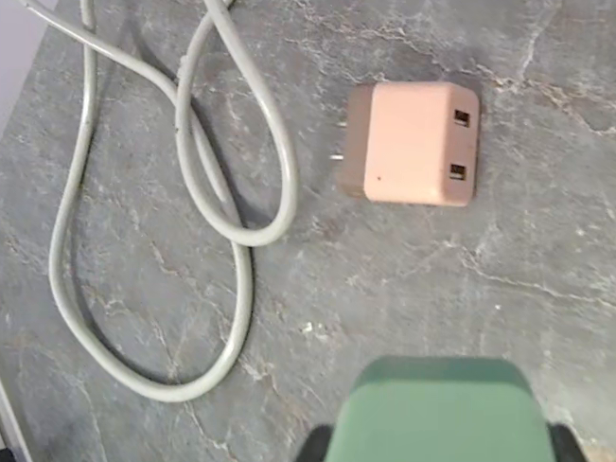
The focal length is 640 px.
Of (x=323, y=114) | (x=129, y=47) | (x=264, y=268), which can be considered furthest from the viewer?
(x=129, y=47)

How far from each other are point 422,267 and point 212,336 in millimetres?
129

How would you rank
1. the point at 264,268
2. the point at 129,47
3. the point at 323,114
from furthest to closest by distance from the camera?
the point at 129,47, the point at 264,268, the point at 323,114

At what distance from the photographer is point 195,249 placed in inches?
13.84

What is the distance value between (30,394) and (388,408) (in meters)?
0.43

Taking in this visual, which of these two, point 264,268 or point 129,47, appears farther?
point 129,47

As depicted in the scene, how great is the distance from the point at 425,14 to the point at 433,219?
78 millimetres

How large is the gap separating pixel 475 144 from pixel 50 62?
0.36m

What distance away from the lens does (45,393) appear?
448 mm

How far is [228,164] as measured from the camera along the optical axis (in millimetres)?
336

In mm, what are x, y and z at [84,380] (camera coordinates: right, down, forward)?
(-121, 74, 418)

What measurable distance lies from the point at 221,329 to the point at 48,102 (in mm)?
239

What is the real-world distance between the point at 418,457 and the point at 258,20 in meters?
0.28

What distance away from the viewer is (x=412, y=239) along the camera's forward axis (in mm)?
252

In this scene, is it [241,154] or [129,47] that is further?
[129,47]

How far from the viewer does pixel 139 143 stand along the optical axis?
0.39m

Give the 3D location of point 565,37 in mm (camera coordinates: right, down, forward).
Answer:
(90, -63, 206)

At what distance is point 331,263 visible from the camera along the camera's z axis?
28.3cm

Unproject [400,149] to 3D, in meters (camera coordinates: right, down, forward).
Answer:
(0.034, -0.027, 0.224)

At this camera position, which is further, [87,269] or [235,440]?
[87,269]

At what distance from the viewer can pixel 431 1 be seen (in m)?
0.25

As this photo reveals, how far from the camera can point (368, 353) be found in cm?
26.7

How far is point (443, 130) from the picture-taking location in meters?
0.21
